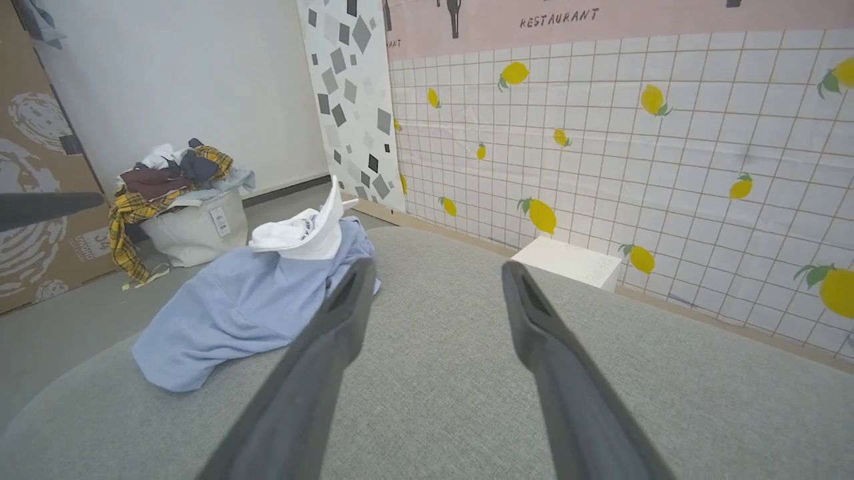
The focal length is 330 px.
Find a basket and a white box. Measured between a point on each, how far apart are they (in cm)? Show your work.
Basket: pixel (193, 230), depth ≈ 122.8 cm
White box: pixel (568, 264), depth ≈ 80.4 cm
Gap across the image ≈ 123.4 cm
Depth gap = 122.8 − 80.4 = 42.4 cm
Total distance = √(gap across the image² + depth gap²) = √(123.4² + 42.4²) = 130.5 cm
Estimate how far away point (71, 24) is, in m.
1.156
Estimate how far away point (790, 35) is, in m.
0.480
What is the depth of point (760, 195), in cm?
57.9
